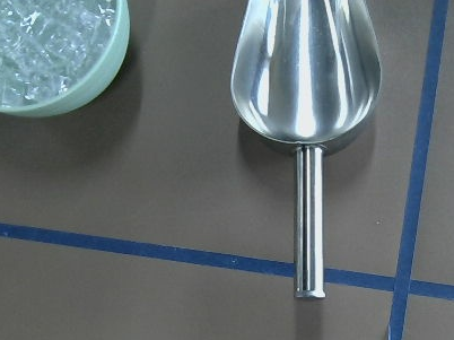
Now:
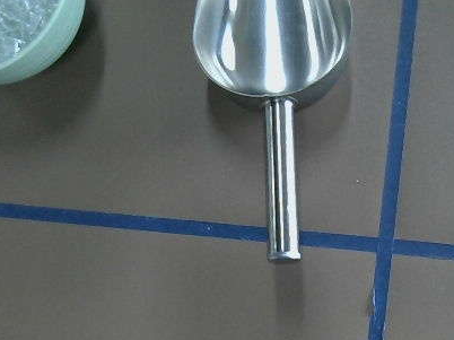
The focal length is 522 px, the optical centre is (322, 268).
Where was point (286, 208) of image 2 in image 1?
[313, 249]
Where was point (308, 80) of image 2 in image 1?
[337, 128]
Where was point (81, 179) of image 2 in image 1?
[113, 208]
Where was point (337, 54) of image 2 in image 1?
[364, 105]
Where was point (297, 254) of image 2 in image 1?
[322, 293]
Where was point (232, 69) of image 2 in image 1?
[265, 114]
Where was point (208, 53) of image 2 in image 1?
[244, 98]
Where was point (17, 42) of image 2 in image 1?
[63, 79]
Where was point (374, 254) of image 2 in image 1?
[391, 293]
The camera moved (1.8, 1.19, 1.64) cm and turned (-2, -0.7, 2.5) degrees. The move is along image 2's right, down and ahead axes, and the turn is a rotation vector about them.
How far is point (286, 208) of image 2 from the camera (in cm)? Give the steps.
Match in image 1: (313, 249)
Lens distortion: small
Without the rotation = (313, 249) rotated by (2, 0.7, -2.5) degrees = (318, 231)
Shift in x = 318 - 286 = 32 px
Pixels from centre = 318 - 322 = -4 px
Depth = (focal length * move right - pixels from centre * move ahead) / shift = (522 * 1.8 - (-4) * 1.64) / 32 = (939.6 - (-6.56)) / 32 = 946.16 / 32 = 29.6 cm
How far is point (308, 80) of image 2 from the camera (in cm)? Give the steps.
Match in image 1: (337, 128)
Lens distortion: small
Without the rotation = (337, 128) rotated by (2, 0.7, -2.5) degrees = (337, 108)
Shift in x = 337 - 308 = 29 px
Pixels from centre = 337 - 322 = 15 px
Depth = (focal length * move right - pixels from centre * move ahead) / shift = (522 * 1.8 - 15 * 1.64) / 29 = (939.6 - 24.6) / 29 = 915 / 29 = 31.6 cm
